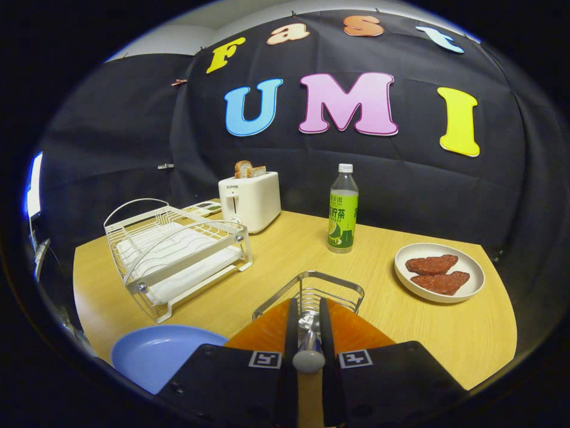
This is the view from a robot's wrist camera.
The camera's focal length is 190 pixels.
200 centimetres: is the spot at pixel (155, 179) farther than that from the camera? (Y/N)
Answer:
N
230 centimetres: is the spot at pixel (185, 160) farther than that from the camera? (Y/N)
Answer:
N
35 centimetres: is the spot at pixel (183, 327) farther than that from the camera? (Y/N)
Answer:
N
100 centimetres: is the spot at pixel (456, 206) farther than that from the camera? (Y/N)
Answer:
N
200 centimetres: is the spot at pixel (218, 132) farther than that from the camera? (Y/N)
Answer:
N
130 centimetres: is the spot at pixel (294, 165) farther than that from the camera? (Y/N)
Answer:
N
